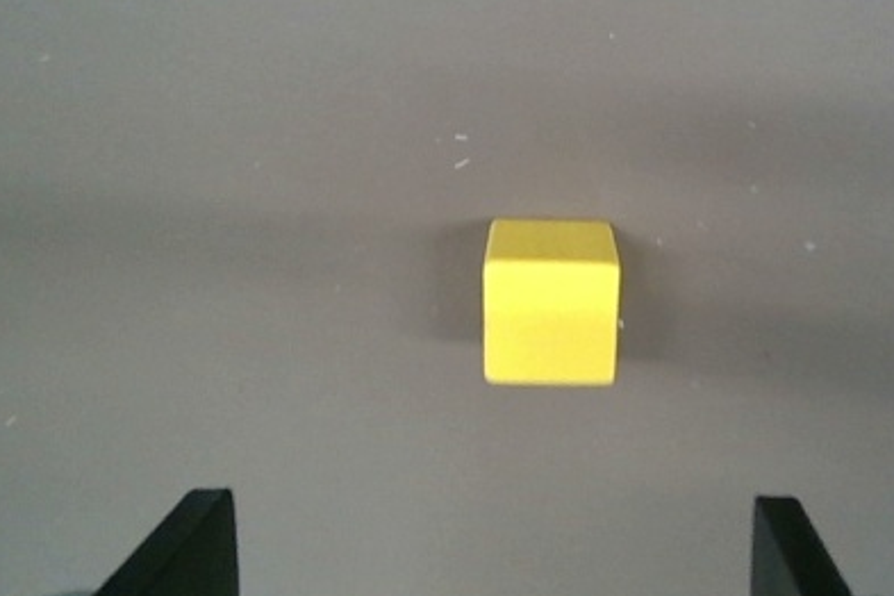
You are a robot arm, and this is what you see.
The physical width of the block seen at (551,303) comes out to 2.0 in.
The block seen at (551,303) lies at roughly 12.7 in from the camera.
